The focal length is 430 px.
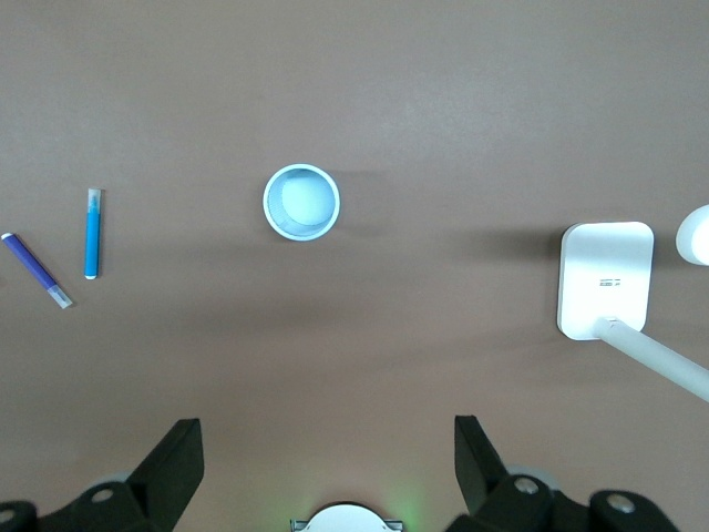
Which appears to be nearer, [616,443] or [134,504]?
[134,504]

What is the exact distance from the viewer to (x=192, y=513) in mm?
720

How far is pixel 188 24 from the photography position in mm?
553

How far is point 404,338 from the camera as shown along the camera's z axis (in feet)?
2.097

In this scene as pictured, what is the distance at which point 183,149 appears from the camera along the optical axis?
1.931 ft

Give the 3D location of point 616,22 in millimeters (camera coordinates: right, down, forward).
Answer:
(329, -311, 538)

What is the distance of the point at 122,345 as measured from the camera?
0.655m

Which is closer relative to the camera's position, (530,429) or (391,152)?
(391,152)

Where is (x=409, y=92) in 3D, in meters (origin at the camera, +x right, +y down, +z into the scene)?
(0.069, -0.231, 0.564)

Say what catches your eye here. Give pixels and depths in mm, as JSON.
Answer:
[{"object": "pale blue cup", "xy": [301, 202], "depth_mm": 595}]

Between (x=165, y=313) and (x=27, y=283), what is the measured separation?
0.213m

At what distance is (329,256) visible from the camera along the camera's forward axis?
0.616 meters

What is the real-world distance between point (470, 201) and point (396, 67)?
0.203 m

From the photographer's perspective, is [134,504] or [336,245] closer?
[134,504]

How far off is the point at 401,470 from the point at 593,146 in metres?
0.560

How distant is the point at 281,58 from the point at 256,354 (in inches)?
16.54

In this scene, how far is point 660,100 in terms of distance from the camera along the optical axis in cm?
55.6

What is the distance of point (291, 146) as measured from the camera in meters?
0.584
